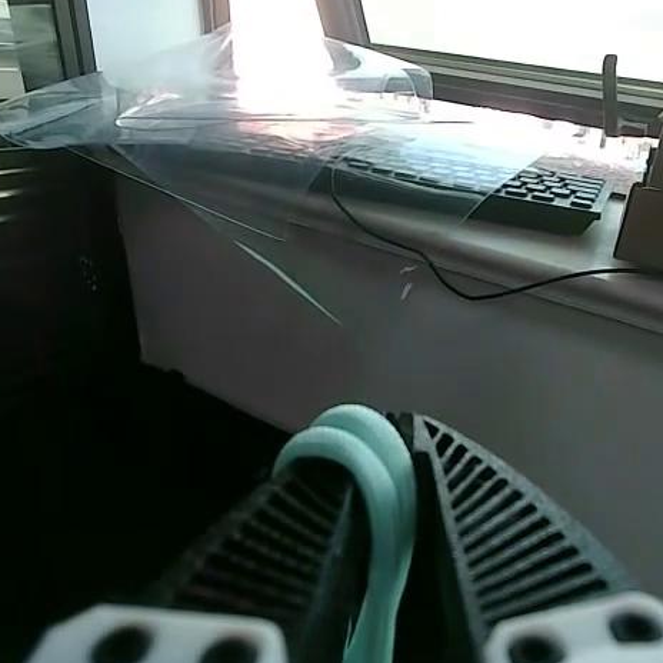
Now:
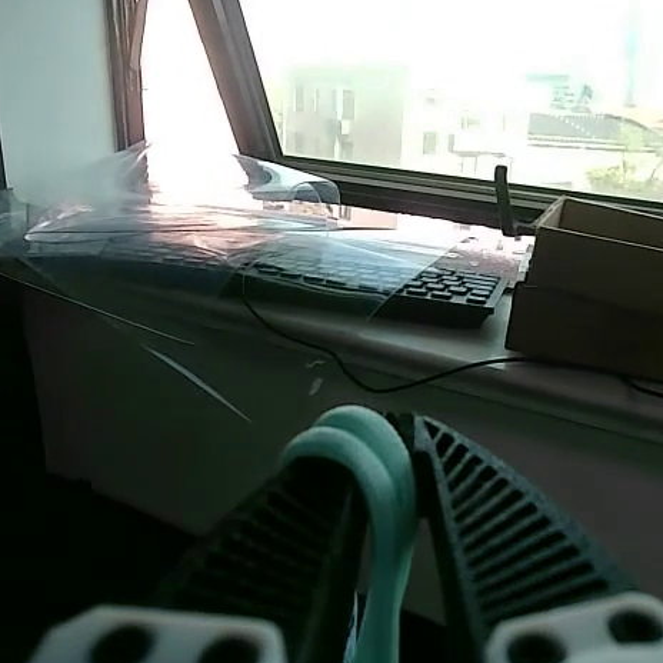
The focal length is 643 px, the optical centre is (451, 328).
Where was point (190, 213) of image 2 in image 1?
[277, 102]
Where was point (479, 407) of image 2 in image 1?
[578, 321]
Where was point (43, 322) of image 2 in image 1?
[136, 212]
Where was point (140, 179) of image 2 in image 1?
[227, 64]
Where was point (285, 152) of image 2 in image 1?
[372, 38]
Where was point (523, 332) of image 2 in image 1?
[635, 240]
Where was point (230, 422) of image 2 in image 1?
[317, 321]
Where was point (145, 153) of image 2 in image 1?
[231, 37]
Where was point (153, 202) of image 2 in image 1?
[239, 88]
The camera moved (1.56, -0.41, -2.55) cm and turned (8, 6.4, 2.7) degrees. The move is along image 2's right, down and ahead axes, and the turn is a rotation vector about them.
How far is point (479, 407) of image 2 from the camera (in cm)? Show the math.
Same point in image 1: (578, 321)
Lens distortion: small
Corrected for the turn = (578, 321) rotated by (-8, -6.4, -2.7) degrees = (507, 406)
Shift in x = 507 - 479 = 28 px
Pixels from centre = 507 - 451 = 56 px
Depth = (focal length * move right - pixels from centre * move ahead) / shift = (643 * 1.56 - 56 * (-2.55)) / 28 = (1003.08 - (-142.8)) / 28 = 1145.88 / 28 = 40.9 cm
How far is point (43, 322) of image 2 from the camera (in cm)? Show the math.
Same point in image 1: (136, 212)
Lens distortion: small
Corrected for the turn = (136, 212) rotated by (-8, -6.4, -2.7) degrees = (43, 316)
Shift in y = 316 - 322 = -6 px, too small to triangulate
Depth by eye ≈ 56.1 cm
